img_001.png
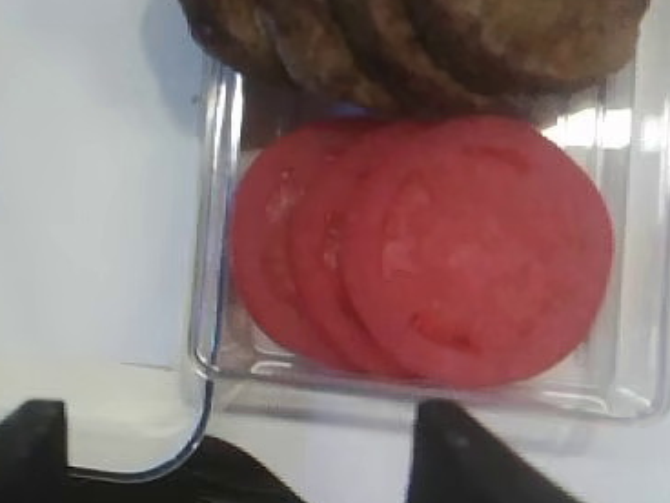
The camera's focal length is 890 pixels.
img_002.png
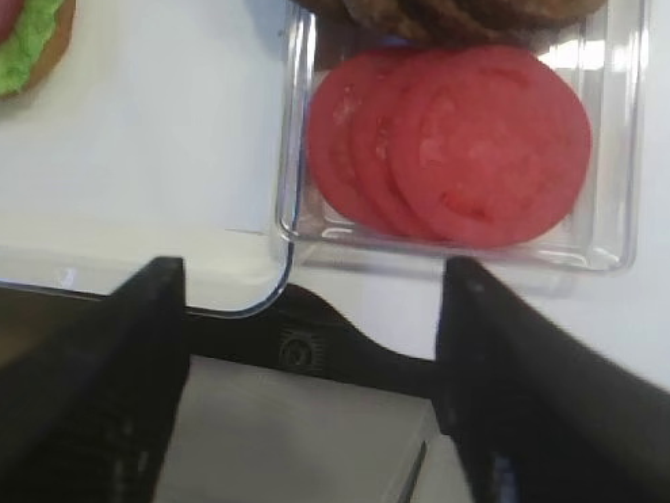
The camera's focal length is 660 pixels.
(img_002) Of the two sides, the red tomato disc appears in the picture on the right.
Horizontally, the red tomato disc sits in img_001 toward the right.
